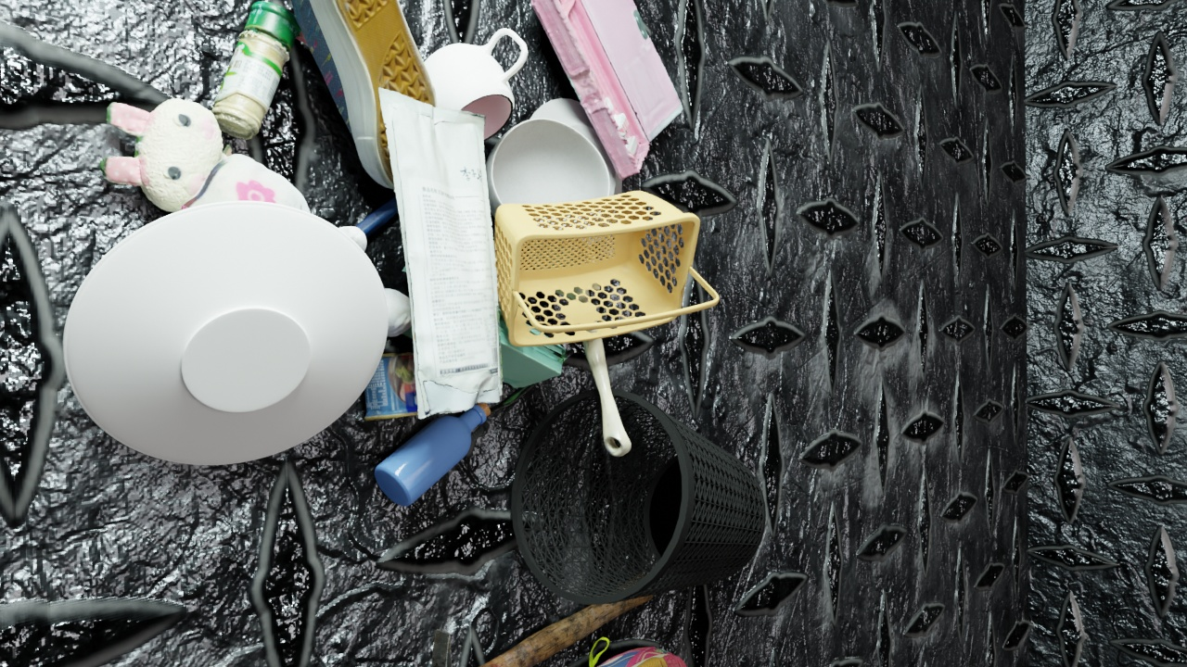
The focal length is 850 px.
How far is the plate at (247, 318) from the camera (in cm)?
63.4
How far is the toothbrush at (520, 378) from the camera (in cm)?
92.9
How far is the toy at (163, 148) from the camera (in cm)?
65.2
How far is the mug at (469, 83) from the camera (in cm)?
81.6
